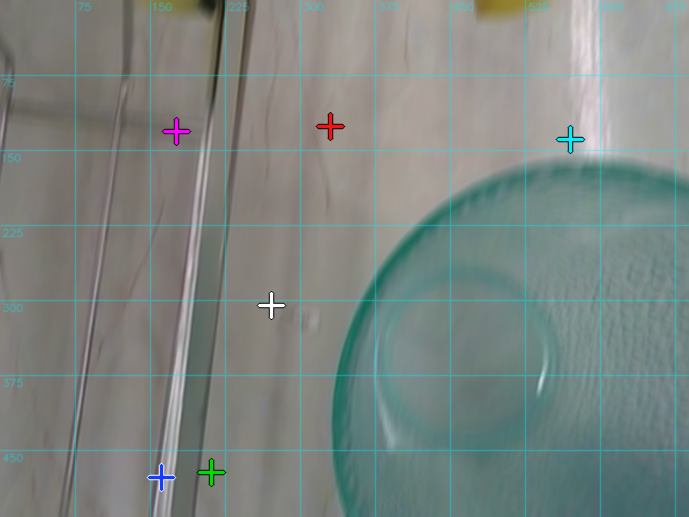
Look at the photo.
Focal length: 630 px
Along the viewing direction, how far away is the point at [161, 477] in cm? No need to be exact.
19 cm
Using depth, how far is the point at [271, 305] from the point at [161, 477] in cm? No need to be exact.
6 cm
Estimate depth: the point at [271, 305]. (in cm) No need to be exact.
19 cm
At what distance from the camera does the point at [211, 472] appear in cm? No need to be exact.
19 cm
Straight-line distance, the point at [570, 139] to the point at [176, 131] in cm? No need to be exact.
12 cm
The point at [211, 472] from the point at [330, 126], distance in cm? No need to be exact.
11 cm
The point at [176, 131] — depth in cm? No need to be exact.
19 cm
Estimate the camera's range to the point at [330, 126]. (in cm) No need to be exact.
19 cm
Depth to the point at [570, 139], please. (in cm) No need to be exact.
19 cm
